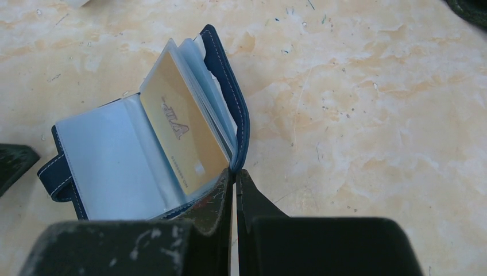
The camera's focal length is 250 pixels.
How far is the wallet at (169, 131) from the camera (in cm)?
17.5
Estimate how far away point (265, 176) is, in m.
0.193
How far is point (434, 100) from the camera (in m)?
0.214
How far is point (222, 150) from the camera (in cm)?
14.9
